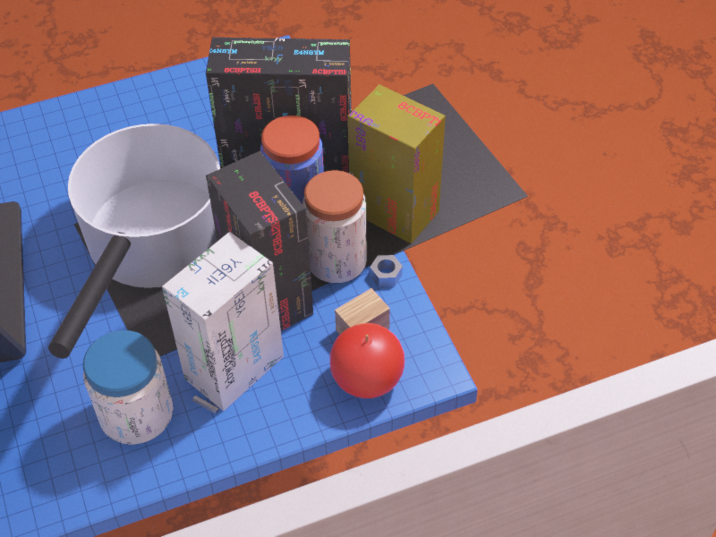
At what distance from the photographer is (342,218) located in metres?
1.218

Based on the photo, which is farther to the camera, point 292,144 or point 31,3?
point 31,3

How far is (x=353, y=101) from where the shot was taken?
250.5cm

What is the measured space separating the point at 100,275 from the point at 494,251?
1185 mm

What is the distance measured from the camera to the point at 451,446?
1.899ft

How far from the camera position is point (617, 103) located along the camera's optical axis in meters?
2.491

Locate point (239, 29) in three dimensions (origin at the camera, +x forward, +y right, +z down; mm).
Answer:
(2656, -275, -555)

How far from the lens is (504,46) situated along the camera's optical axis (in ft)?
8.551

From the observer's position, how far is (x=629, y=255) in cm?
223.4

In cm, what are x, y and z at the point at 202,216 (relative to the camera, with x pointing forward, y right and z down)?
(125.8, -17.1, -5.8)

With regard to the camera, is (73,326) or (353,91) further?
(353,91)

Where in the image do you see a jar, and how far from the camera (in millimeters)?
(127, 387), 1103 millimeters

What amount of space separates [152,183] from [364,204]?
12.01 inches

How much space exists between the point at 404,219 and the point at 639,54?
4.794 ft

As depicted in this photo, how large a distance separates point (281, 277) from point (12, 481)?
13.46 inches

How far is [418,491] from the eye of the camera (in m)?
0.573

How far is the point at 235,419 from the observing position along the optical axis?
1.202 metres

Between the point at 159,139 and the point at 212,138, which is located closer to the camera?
the point at 159,139
